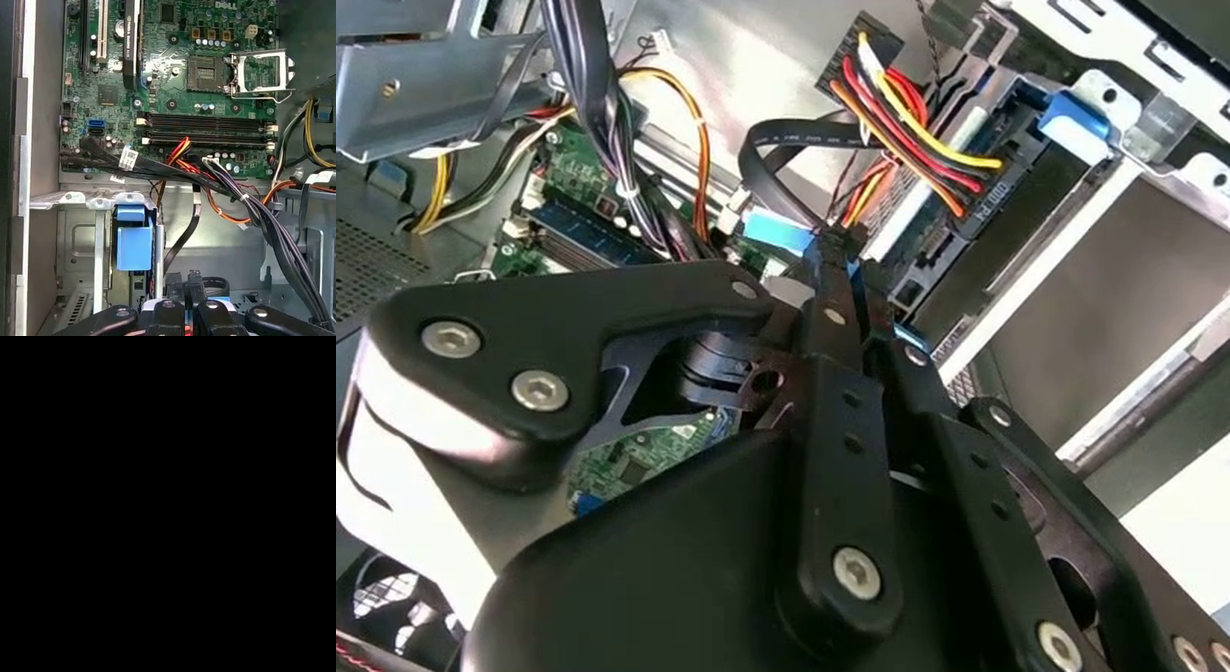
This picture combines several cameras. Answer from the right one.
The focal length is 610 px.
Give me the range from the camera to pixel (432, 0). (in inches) Around 6.9 in
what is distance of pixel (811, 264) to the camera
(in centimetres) Around 14.9 cm
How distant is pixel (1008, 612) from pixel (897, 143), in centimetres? Around 12.0 cm
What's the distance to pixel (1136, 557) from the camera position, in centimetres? Around 9.1 cm
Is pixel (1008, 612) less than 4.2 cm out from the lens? Nope
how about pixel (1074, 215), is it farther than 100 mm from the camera Yep
